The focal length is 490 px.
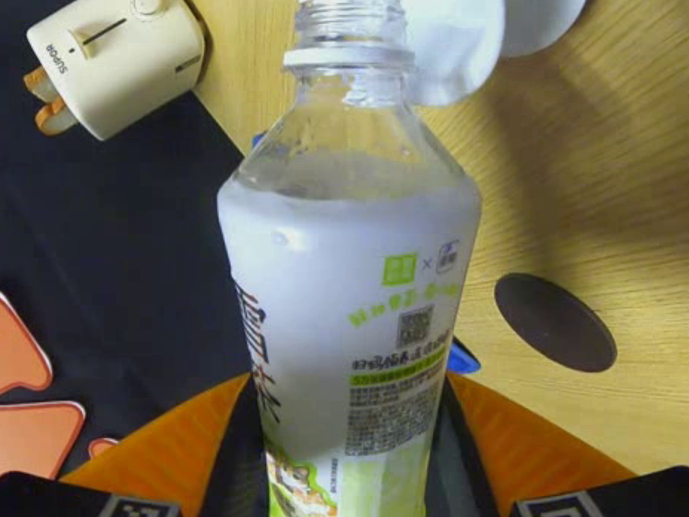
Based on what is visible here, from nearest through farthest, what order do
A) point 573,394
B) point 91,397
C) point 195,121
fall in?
point 573,394 → point 91,397 → point 195,121

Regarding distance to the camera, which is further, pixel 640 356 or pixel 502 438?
pixel 640 356

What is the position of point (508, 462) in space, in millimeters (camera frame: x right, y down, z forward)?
(38, 57, 101)

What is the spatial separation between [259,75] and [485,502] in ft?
1.400

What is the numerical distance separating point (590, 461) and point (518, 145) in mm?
183

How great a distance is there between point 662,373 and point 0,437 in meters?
0.690

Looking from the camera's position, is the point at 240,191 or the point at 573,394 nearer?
the point at 240,191

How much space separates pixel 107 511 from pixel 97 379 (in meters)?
0.510

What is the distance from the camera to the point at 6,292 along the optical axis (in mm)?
475

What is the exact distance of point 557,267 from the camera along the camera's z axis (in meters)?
0.277

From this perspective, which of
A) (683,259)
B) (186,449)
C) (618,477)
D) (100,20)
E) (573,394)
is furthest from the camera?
(573,394)

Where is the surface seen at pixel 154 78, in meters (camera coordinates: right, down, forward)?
(-0.189, -0.194, 0.407)

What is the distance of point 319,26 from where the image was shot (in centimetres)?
8.6

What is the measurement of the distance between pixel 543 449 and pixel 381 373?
5.2cm

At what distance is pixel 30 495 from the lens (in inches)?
2.78

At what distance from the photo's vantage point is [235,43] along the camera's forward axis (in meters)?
0.401

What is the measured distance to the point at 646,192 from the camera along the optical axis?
18.2 cm

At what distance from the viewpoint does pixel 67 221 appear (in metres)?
0.509

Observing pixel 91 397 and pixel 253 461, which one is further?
pixel 91 397

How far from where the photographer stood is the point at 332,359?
92 millimetres

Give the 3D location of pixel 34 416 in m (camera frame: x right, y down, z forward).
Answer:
(-0.373, 0.240, 0.469)

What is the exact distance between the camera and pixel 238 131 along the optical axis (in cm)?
57.0

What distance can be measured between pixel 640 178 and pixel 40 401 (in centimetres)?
63.1
